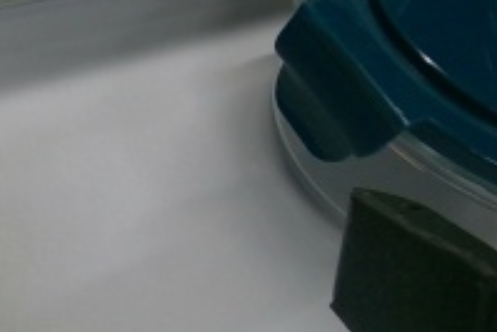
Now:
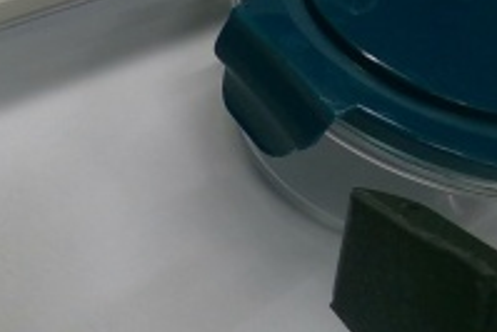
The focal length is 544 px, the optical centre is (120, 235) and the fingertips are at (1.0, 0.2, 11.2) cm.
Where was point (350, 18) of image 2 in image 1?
[417, 29]
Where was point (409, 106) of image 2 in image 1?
[472, 122]
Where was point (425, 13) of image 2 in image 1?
[490, 33]
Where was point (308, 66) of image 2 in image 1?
[378, 72]
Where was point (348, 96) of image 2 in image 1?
[418, 107]
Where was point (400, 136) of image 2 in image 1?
[460, 150]
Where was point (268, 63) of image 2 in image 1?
[337, 65]
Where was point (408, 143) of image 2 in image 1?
[465, 157]
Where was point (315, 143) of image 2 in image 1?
[377, 152]
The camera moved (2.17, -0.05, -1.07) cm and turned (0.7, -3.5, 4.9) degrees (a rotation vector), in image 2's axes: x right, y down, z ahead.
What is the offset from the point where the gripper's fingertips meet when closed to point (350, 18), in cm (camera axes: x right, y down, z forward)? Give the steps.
In image 1: (417, 29)
Lens distortion: small
With the camera's turn undone = (417, 29) rotated by (-0.7, 3.5, -4.9) degrees = (441, 3)
Parallax in x = 441 - 350 = 91 px
Pixels from centre = 441 - 120 = 321 px
Depth = (focal length * move right - pixels from centre * move ahead) / parallax = (544 * 2.17 - 321 * (-1.07)) / 91 = (1180.48 - (-343.47)) / 91 = 1523.95 / 91 = 16.7 cm
Right of the camera = (x - centre x) * depth / focal length = (350 - 120) * 16.7 / 544 = 7.1 cm
Down from the camera = (y - centre y) * depth / focal length = (18 - 235) * 16.7 / 544 = -6.7 cm
Offset = (right, down, depth) - fingertips = (7.1, -6.7, 16.7) - (1.0, 0.2, 11.2) = (6.1, -6.9, 5.5) cm
Between the fingers? no
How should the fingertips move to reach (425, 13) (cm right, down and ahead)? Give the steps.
In image 1: (490, 33)
Lens distortion: small
With the camera's turn undone = (490, 33) rotated by (-0.7, 3.5, -4.9) degrees = (519, -2)
Parallax in x = 519 - 425 = 94 px
Pixels from centre = 519 - 120 = 399 px
Depth = (focal length * move right - pixels from centre * move ahead) / parallax = (544 * 2.17 - 399 * (-1.07)) / 94 = (1180.48 - (-426.93)) / 94 = 1607.41 / 94 = 17.1 cm
Right of the camera = (x - centre x) * depth / focal length = (425 - 120) * 17.1 / 544 = 9.6 cm
Down from the camera = (y - centre y) * depth / focal length = (13 - 235) * 17.1 / 544 = -7.0 cm
Offset = (right, down, depth) - fingertips = (9.6, -7.0, 17.1) - (1.0, 0.2, 11.2) = (8.6, -7.2, 5.9) cm
Between the fingers? no
